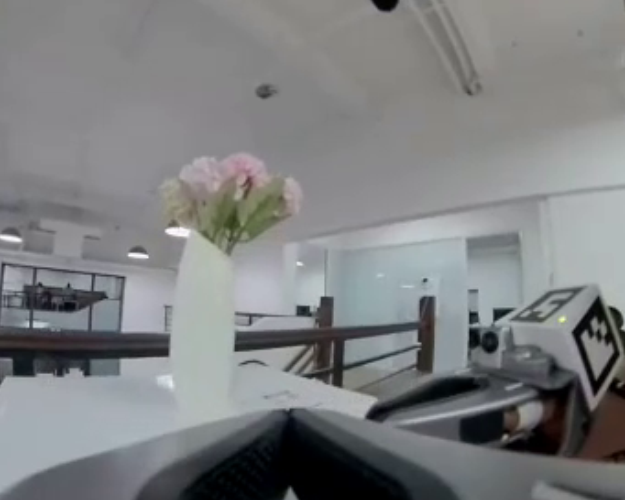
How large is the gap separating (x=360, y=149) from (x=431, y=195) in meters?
1.138

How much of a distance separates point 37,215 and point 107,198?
159.1 centimetres

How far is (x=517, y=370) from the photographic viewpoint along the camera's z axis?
184 mm

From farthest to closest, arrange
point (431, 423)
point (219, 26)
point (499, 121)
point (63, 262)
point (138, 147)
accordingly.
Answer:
point (63, 262) → point (138, 147) → point (499, 121) → point (219, 26) → point (431, 423)

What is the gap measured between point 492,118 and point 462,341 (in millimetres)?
3232

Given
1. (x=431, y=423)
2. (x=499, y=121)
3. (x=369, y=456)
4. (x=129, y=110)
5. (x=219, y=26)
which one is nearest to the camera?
(x=369, y=456)

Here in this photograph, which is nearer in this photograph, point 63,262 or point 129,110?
point 129,110

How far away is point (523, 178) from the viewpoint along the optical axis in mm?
2337

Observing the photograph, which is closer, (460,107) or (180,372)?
(180,372)

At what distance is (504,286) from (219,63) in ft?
17.860

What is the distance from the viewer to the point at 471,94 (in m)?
2.675

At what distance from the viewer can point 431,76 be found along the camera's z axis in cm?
273.0

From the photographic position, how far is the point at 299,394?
0.358 metres

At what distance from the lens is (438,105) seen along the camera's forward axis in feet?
9.605

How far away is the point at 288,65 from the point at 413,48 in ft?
4.082

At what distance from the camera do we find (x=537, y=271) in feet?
11.545

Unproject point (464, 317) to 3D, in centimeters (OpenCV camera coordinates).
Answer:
(245.6, 103.8, 411.4)

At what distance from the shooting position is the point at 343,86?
9.595ft

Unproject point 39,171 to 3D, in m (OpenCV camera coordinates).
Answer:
(-4.814, -1.578, 3.550)

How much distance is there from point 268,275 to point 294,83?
2.954m

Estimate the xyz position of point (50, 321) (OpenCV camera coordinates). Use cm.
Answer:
(-586.5, 149.0, 447.8)

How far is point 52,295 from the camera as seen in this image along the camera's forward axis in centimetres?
449.1

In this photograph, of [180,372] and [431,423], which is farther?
[180,372]
